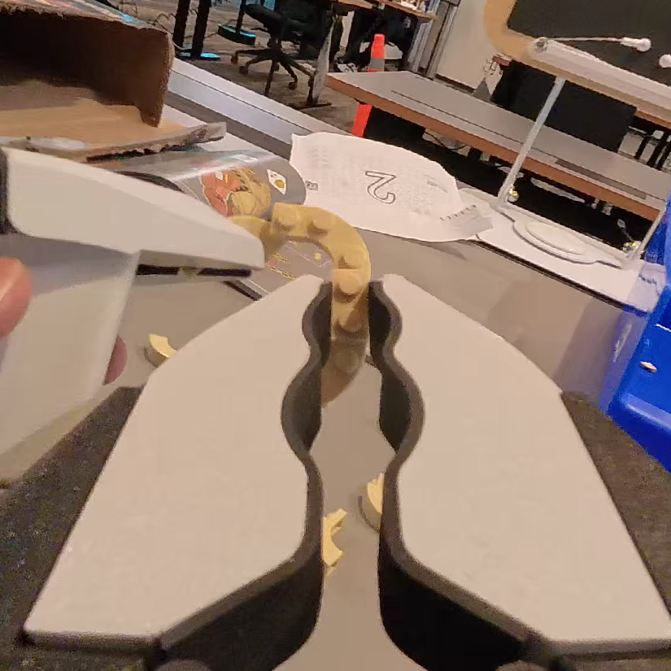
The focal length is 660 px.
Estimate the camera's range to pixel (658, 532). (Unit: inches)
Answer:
2.9
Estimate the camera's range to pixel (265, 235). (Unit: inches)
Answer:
6.0
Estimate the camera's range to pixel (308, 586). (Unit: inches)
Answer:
2.9
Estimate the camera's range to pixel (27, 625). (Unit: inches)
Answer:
2.6
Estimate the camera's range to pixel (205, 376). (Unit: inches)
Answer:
3.9
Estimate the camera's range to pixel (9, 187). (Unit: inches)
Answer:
4.4
